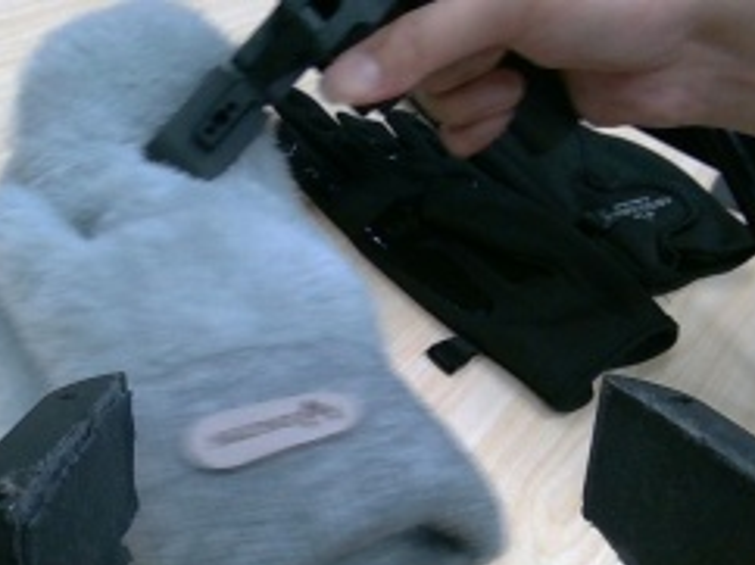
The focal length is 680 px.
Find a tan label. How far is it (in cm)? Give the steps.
Position in the image: (241, 435)
Opposite edges: (185, 450), (358, 407)
Size in pixels = sqrt((358 - 185)^2 + (450 - 407)^2) = 178 px
Actual size ≈ 4.1 cm
Depth = focal length * actual size / size in pixels = 680 * 4.1 / 178 = 15.7 cm
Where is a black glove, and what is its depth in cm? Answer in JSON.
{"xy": [613, 188], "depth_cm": 33.9}
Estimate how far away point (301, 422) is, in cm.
15.8
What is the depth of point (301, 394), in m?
0.163
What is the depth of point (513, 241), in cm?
29.4
